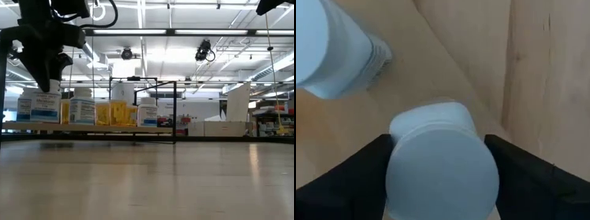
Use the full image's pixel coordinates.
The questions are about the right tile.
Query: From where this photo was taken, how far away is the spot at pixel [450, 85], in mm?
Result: 170
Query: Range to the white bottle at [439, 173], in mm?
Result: 87
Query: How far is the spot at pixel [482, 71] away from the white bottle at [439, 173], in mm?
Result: 140
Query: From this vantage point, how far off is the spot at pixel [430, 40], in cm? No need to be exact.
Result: 17
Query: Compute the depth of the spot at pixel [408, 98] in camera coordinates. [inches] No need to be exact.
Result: 7
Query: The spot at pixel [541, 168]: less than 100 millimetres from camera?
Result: Yes
